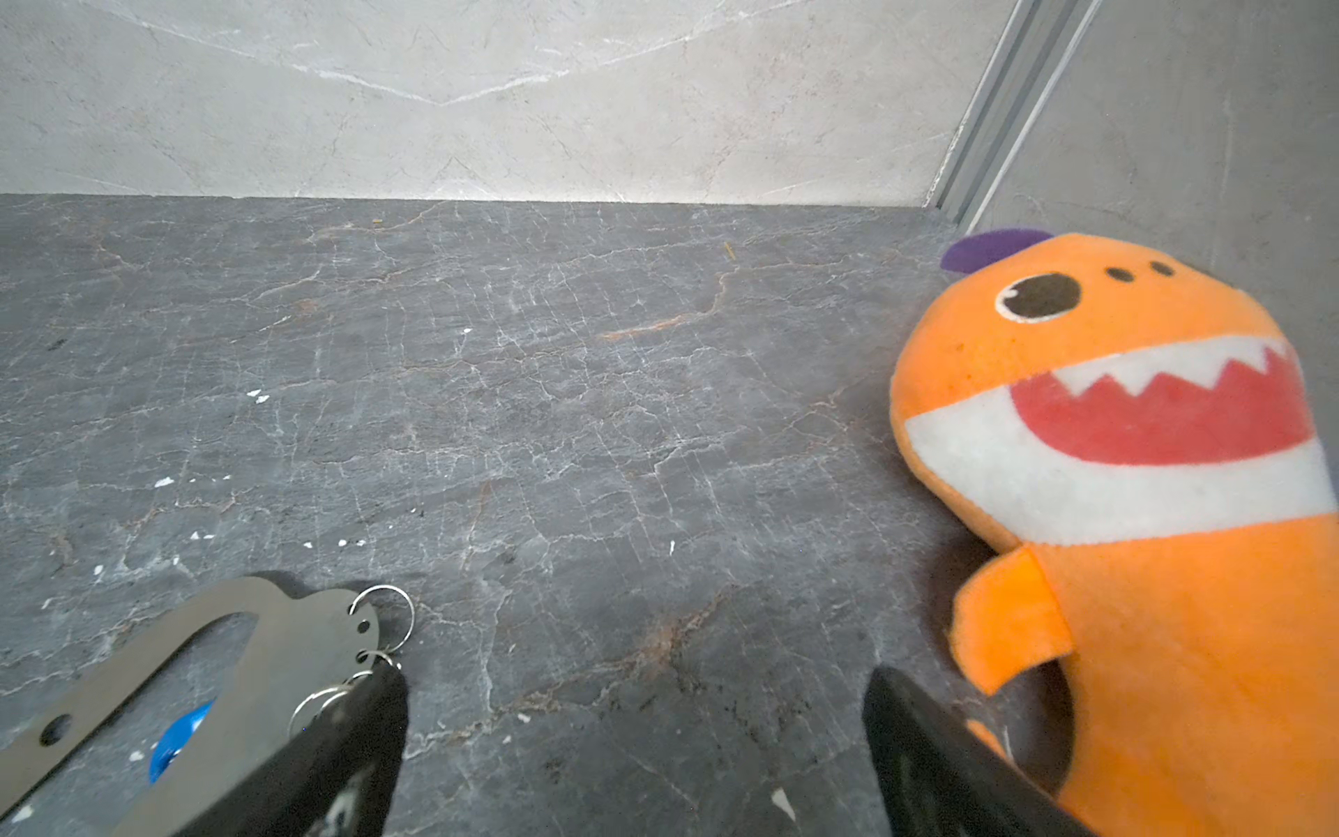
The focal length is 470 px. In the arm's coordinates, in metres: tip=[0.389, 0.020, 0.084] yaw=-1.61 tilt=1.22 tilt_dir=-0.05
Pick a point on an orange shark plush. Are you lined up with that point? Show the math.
Orange shark plush: at (1104, 416)
Where the gripper would land if lowered straight down: (625, 763)
Error right in the picture ≈ 0.145 m
Error up in the picture ≈ 0.072 m
Picture right, in the arm's axes = (cos(yaw), sin(yaw)) = (cos(-1.61), sin(-1.61)) = (-0.039, -0.999)
Picture up, in the arm's axes = (-sin(yaw), cos(yaw)) = (0.999, -0.039)
Move = error right * picture right + error up * picture up = 0.145 * (-0.039, -0.999) + 0.072 * (0.999, -0.039) = (0.066, -0.148) m
Target = tip + move = (0.389, 0.020) + (0.066, -0.148) = (0.455, -0.128) m
Distance to move = sqrt(0.066^2 + (-0.148)^2) = 0.162 m
Lined up (within 0.02 m)? 0.162 >= 0.02, so no
